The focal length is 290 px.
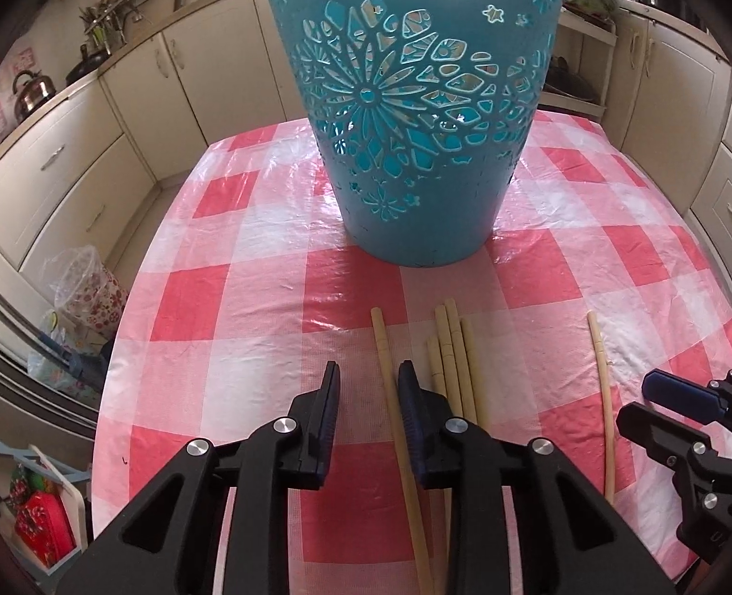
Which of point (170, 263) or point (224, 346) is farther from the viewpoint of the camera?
point (170, 263)

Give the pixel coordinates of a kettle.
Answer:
(30, 91)

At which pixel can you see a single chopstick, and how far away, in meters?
[604,386], 0.108 meters

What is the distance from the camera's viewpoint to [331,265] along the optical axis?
171 mm

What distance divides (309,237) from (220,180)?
0.14 m

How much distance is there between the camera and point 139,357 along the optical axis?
5.68 inches

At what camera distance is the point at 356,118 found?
92 millimetres

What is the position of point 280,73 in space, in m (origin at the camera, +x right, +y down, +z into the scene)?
(-0.296, -0.780, 0.758)

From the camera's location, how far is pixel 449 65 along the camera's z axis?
0.211 ft

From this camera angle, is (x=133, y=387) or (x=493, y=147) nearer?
(x=493, y=147)

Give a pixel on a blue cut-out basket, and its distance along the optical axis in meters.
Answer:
(415, 130), 0.089 meters

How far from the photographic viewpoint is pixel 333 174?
135 mm

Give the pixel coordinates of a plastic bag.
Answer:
(79, 288)

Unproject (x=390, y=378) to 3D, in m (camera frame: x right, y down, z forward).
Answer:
(0.011, 0.037, 0.130)

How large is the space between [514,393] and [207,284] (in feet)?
0.62

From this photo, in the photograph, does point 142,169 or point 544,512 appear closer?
point 544,512

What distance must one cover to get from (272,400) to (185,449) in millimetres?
68

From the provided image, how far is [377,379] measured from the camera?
131mm

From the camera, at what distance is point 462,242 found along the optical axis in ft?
0.48

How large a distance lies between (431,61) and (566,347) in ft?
0.47

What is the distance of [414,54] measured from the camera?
6.3 cm
